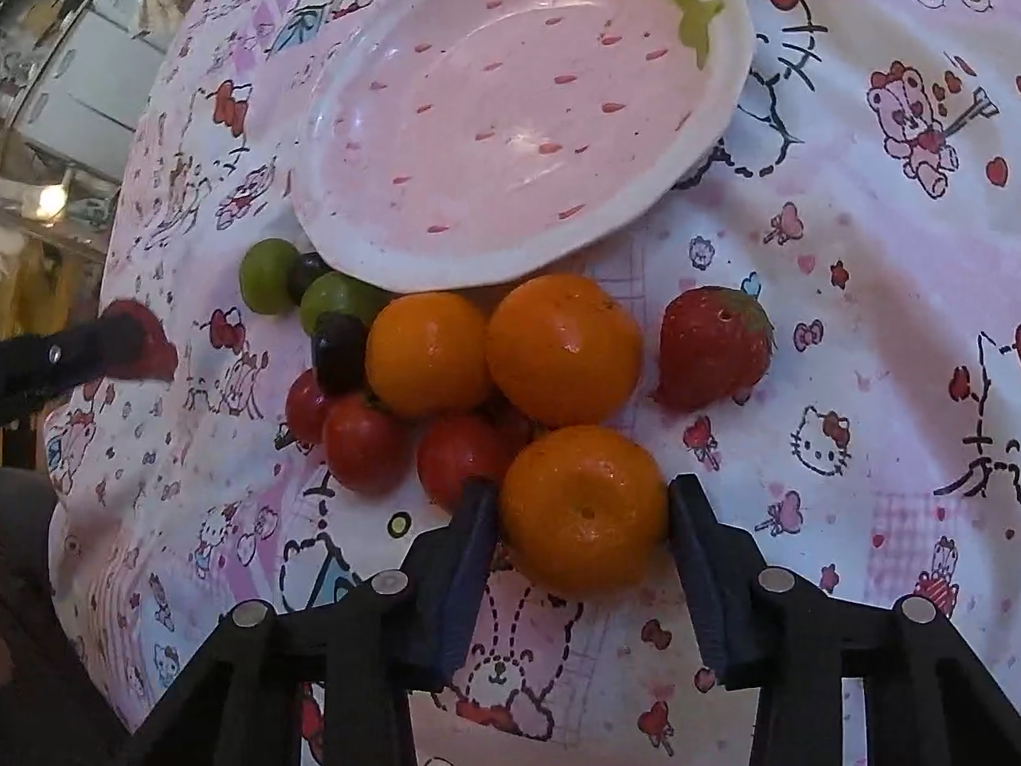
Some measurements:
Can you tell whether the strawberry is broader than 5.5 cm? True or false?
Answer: False
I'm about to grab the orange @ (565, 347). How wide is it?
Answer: Approximately 4.3 cm
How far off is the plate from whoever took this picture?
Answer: Approximately 18.1 cm
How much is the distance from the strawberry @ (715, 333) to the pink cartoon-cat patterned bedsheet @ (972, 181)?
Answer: Approximately 10.8 cm
